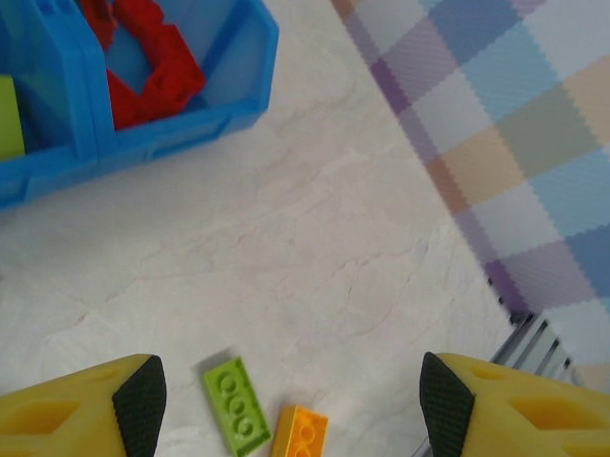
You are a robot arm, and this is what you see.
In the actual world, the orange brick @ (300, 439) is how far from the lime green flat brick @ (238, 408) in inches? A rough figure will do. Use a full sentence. Measured in 3D, the distance from the orange brick @ (300, 439) to the lime green flat brick @ (238, 408) is 2 inches.
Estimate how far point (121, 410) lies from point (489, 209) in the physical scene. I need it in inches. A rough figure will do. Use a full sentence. Point (121, 410) lies at a distance from point (489, 209) of about 24 inches.
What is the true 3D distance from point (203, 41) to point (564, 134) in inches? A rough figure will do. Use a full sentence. The straight-line distance between point (203, 41) and point (564, 134) is 17 inches.
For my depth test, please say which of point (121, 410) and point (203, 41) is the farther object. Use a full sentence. In terms of distance to the camera, between point (121, 410) and point (203, 41) the larger belongs to point (203, 41).
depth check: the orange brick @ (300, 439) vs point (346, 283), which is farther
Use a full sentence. Given the orange brick @ (300, 439) and point (346, 283), the farther one from the lens is point (346, 283).
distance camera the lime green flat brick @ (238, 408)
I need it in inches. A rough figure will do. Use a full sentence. The lime green flat brick @ (238, 408) lies at roughly 12 inches from the camera.
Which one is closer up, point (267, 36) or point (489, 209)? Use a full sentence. When point (267, 36) and point (489, 209) are compared by distance to the camera, the closer is point (267, 36).
